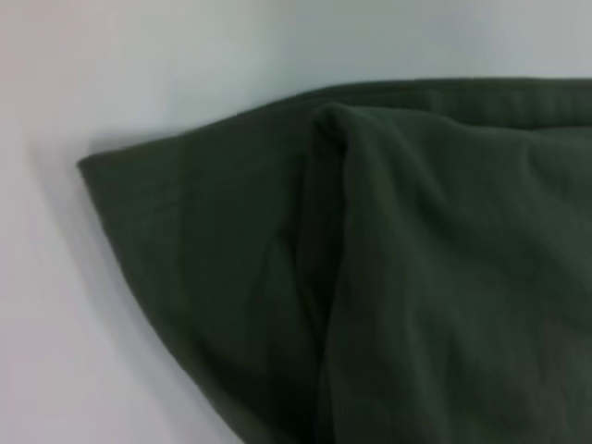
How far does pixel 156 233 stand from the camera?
187 mm

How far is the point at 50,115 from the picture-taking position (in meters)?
0.17

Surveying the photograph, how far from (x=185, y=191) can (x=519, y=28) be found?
180 millimetres

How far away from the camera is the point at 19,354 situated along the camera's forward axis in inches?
6.64

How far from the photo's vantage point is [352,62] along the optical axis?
22.1cm

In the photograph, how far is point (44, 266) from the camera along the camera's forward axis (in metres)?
0.17

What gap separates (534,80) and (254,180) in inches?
5.85

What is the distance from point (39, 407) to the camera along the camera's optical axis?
17.0cm

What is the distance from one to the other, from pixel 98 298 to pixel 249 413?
0.07 m

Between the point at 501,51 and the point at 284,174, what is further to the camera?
the point at 501,51

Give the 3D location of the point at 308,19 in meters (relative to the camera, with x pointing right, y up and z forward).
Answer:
(0.007, 0.077, 0.212)

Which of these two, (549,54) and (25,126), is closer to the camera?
(25,126)

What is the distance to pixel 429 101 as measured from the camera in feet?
0.78

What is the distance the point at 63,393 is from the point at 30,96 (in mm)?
90

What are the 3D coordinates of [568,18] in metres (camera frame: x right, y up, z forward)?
(0.139, 0.103, 0.283)

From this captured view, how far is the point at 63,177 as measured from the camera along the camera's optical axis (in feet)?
0.56

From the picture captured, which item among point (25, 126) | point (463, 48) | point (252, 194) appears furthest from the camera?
point (463, 48)

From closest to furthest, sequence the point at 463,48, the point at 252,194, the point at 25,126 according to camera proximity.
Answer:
the point at 25,126, the point at 252,194, the point at 463,48

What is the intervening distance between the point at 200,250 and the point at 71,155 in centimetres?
5.1

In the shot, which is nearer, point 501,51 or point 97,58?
point 97,58

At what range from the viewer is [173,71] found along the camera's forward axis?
0.618 feet

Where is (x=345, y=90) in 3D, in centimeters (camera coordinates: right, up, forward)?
(2.2, 5.3, 21.9)

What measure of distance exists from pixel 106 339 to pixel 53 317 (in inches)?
0.69
